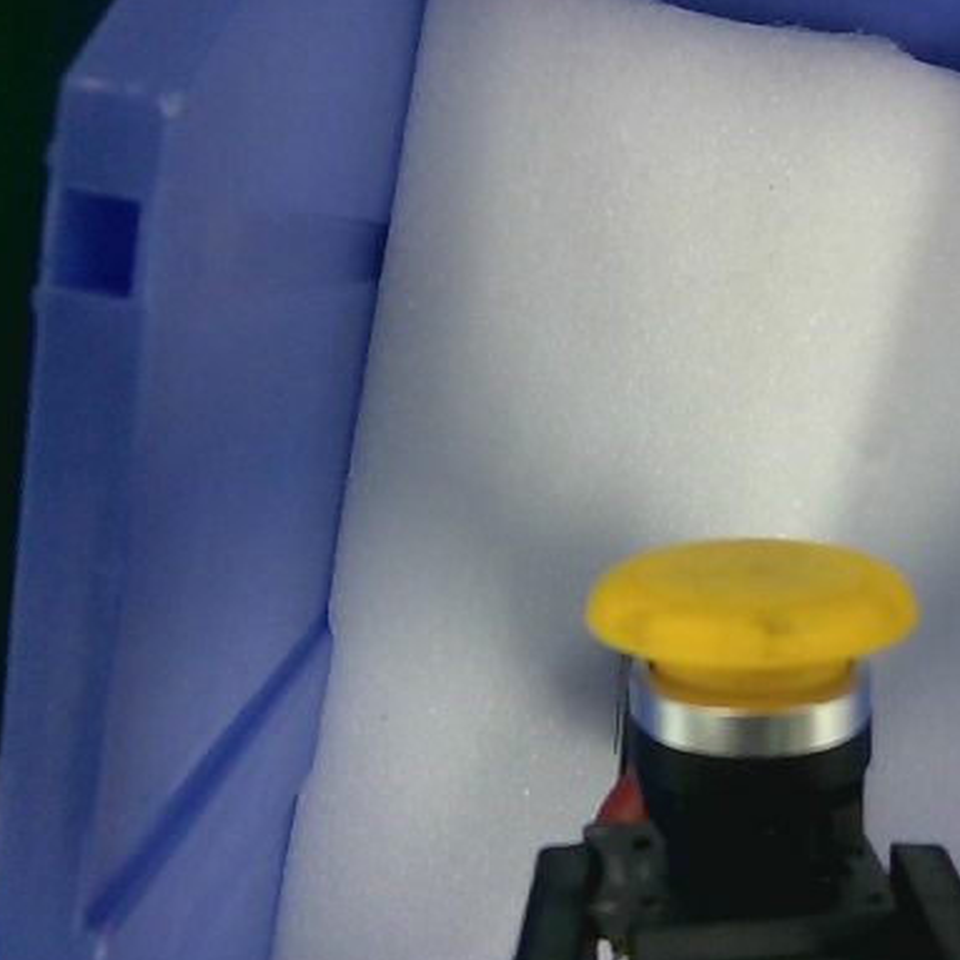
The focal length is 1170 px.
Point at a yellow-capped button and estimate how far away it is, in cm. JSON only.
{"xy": [758, 625], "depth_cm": 15.3}
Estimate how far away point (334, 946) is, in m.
0.256
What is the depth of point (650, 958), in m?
0.137
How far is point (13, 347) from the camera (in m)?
0.192
